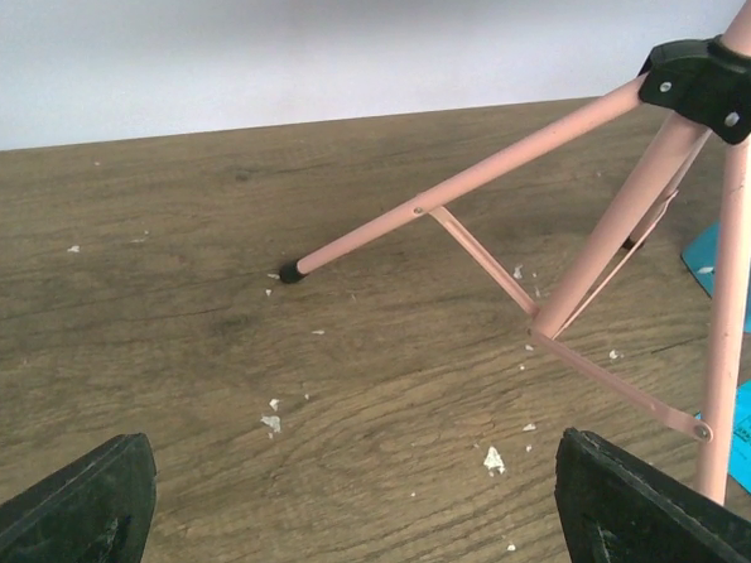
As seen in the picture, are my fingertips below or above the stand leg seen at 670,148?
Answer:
Below
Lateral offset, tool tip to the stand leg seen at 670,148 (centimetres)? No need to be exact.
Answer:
16 cm to the right
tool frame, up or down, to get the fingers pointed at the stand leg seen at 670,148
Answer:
Up
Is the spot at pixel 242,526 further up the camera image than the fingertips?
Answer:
No
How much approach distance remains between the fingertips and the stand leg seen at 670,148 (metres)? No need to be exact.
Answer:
About 0.18 m
